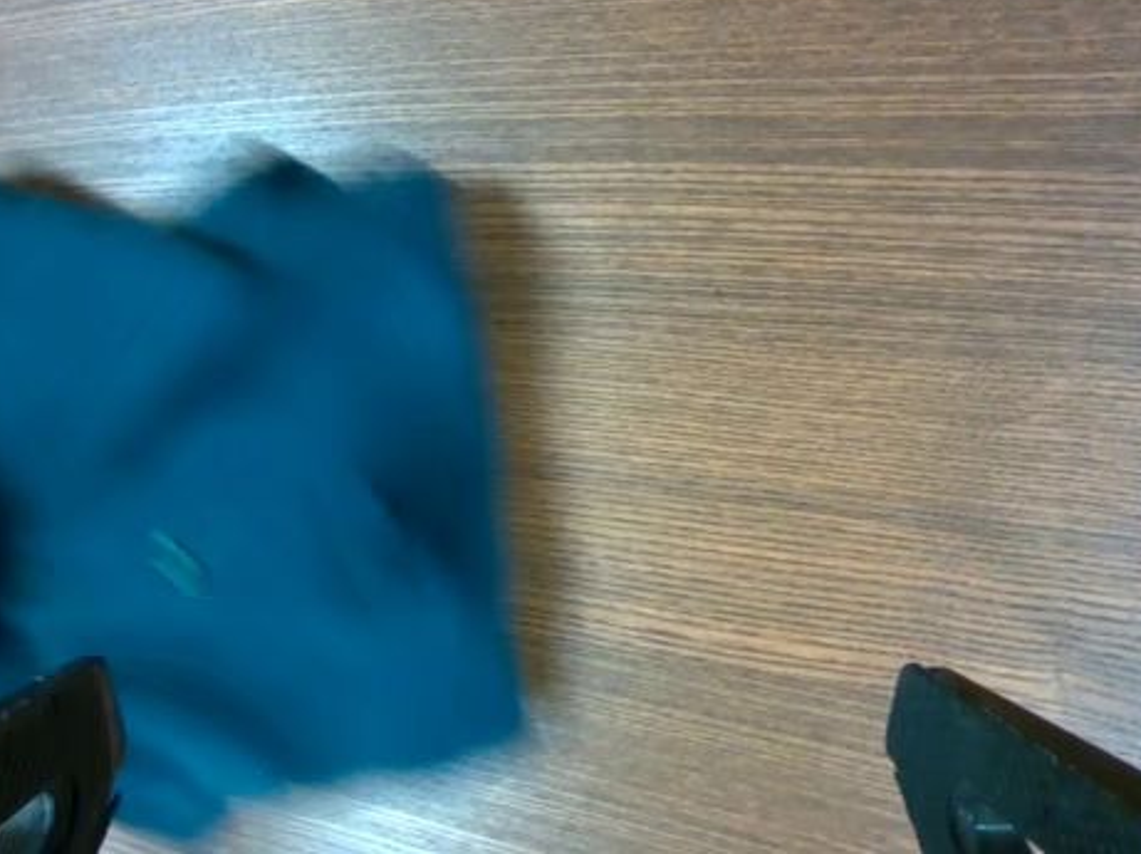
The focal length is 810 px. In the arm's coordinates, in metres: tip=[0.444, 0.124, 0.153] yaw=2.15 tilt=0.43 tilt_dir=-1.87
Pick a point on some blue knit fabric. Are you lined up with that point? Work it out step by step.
Blue knit fabric: pixel (191, 392)
Spot straight below the gripper: (671, 470)
Offset right in the image: about -0.163 m
Offset up in the image: about 0.021 m
Image right, in the arm's axes = (cos(yaw), sin(yaw)) = (cos(2.15), sin(2.15)) = (-0.547, 0.837)
Image up, in the arm's axes = (-sin(yaw), cos(yaw)) = (-0.837, -0.547)
Move = offset right * image right + offset up * image up = -0.163 * (-0.547, 0.837) + 0.021 * (-0.837, -0.547) = (0.072, -0.148) m
Target = tip + move = (0.444, 0.124) + (0.072, -0.148) = (0.516, -0.024) m
Distance to move = sqrt(0.072^2 + (-0.148)^2) = 0.165 m
Lined up (within 0.02 m)? 0.165 >= 0.02, so no
